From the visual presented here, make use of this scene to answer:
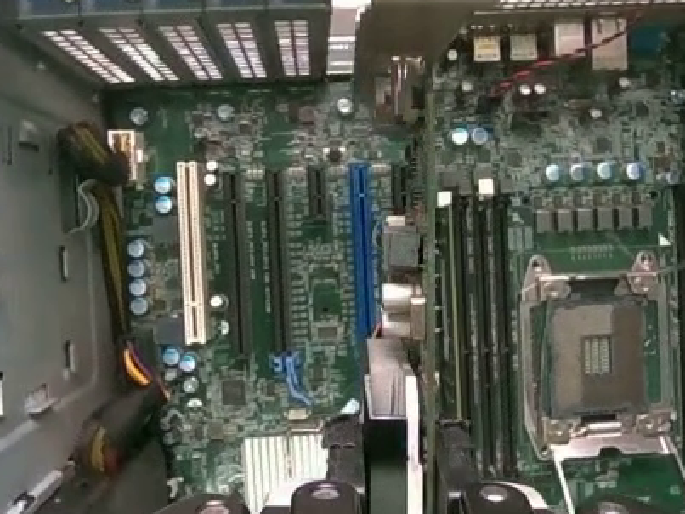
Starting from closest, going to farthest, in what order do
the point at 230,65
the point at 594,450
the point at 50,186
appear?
the point at 50,186 → the point at 230,65 → the point at 594,450

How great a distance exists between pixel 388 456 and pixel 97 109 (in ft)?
0.80

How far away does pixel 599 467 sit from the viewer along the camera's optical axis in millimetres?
337

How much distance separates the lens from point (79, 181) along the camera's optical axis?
28.1 centimetres

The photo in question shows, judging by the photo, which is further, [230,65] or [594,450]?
[594,450]

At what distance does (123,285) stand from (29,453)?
10.5cm

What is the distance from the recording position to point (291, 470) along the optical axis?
32.7 centimetres

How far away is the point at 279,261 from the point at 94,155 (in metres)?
0.10

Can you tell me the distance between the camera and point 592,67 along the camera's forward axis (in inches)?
11.97

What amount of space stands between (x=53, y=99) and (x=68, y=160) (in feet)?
0.09

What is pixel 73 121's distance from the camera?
0.936 feet

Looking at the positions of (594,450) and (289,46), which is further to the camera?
(594,450)

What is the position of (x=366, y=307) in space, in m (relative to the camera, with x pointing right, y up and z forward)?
(0.012, -0.024, 0.327)

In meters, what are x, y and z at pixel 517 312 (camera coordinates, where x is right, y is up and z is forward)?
(0.087, -0.028, 0.333)

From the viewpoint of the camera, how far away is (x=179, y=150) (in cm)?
32.5

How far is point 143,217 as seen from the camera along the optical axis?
326mm

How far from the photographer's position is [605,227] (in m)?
0.33

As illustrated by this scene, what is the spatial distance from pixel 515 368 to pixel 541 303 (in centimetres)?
3.5

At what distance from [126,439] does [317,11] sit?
0.18 meters

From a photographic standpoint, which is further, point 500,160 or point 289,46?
point 500,160

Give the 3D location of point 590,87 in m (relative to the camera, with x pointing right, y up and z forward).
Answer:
(0.125, 0.085, 0.331)

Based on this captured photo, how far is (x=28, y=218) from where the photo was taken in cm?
23.9

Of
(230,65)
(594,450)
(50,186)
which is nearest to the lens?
(50,186)
